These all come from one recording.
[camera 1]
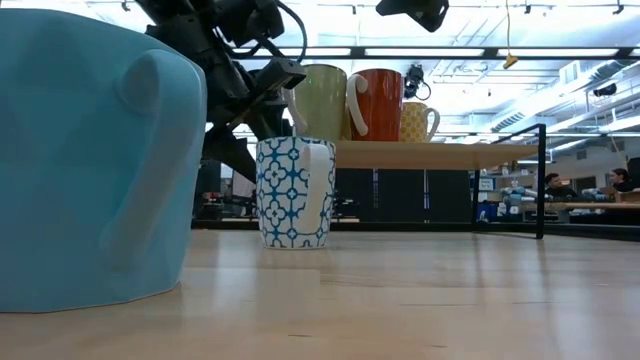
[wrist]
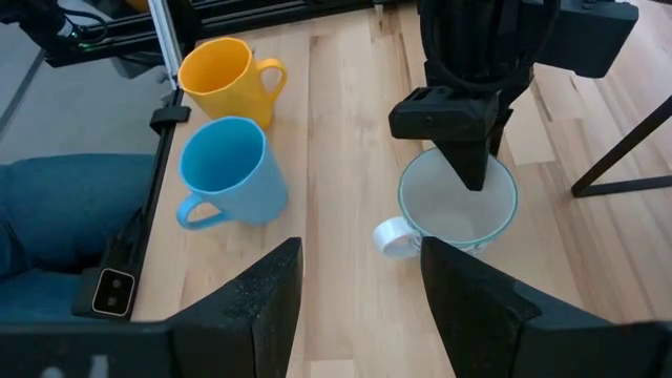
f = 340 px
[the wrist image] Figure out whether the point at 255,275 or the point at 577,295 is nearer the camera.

The point at 255,275.

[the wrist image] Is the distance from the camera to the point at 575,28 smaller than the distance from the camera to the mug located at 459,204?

Yes.

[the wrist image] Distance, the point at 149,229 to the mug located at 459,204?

0.360 meters.

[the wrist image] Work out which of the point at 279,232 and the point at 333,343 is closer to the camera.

The point at 333,343.

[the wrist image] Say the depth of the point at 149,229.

0.417 meters.

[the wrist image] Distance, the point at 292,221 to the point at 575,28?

0.296 meters.

